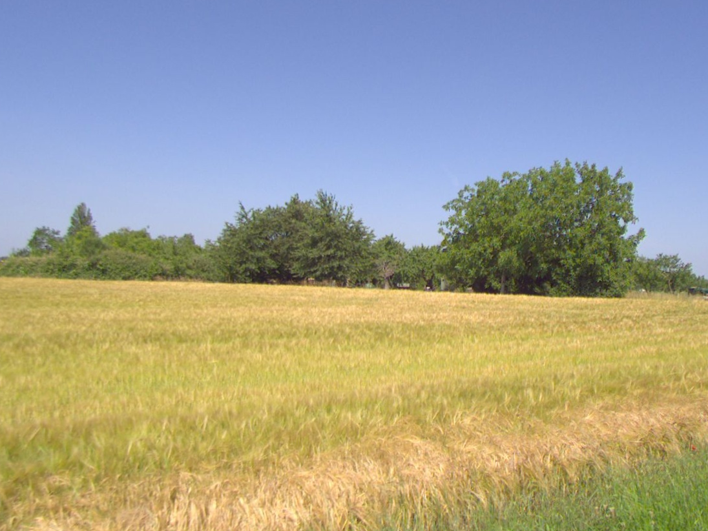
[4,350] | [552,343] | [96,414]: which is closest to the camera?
[96,414]

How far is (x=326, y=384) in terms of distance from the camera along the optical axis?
11068mm

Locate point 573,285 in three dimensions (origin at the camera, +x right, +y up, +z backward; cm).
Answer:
(1649, -145, -4724)

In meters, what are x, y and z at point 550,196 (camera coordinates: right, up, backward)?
(14.31, 4.85, -46.22)

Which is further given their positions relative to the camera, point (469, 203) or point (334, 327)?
point (469, 203)

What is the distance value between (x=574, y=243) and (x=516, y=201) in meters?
5.54

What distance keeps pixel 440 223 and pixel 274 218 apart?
2024 cm

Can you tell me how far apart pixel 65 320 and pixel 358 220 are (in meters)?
37.5

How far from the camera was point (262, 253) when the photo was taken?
62336mm

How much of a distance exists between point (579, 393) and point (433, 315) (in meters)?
18.8

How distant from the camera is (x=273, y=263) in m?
64.5

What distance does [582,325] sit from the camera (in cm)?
2424

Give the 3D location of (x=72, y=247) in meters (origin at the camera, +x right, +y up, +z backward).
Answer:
(-29.27, 1.80, -68.57)

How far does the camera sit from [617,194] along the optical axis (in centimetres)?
4642

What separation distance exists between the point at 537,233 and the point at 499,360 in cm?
3246

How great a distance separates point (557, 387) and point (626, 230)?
43.1 metres

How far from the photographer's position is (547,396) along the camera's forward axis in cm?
856

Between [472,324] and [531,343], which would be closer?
[531,343]

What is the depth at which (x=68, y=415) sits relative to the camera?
8.00 m

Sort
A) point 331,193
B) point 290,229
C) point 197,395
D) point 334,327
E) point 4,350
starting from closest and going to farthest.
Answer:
point 197,395
point 4,350
point 334,327
point 331,193
point 290,229

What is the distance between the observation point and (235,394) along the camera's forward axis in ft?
32.9

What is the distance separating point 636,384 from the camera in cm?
992

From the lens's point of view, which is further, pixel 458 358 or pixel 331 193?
pixel 331 193
